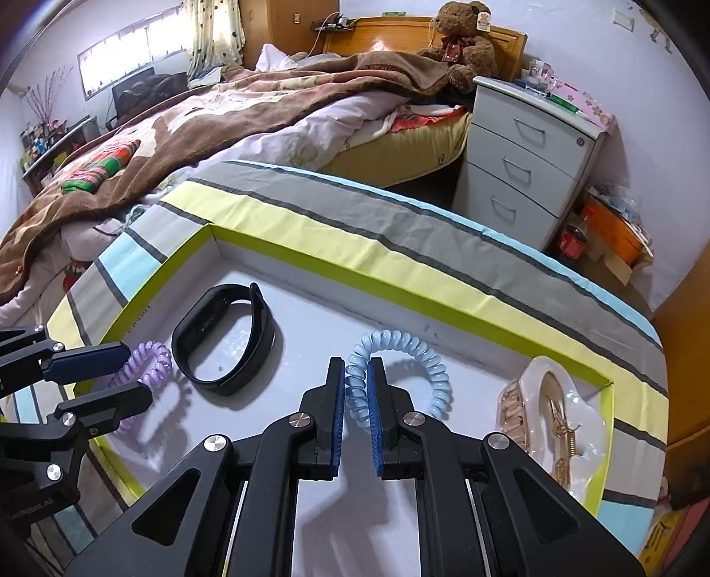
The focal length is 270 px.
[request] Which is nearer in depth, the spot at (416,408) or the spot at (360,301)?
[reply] The spot at (416,408)
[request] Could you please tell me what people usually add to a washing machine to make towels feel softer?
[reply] Fabric softener.
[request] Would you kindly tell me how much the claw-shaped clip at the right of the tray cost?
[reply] Sorry, I can't tell its price from a photo.
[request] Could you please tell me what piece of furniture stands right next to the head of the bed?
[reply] A grey cabinet with three drawers stands next to the head of the bed.
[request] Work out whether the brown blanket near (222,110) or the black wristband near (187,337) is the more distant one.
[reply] The brown blanket
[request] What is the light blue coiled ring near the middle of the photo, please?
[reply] It looks like a spiral hair tie.
